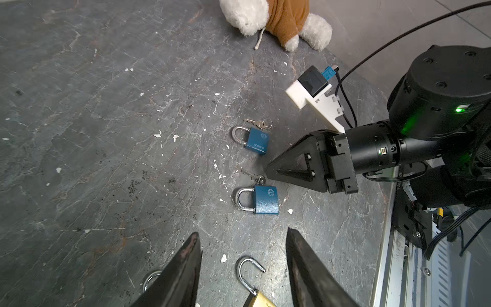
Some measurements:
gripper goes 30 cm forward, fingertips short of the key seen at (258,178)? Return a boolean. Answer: false
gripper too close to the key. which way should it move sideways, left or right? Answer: left
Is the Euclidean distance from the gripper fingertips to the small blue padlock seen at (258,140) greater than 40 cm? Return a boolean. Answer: false
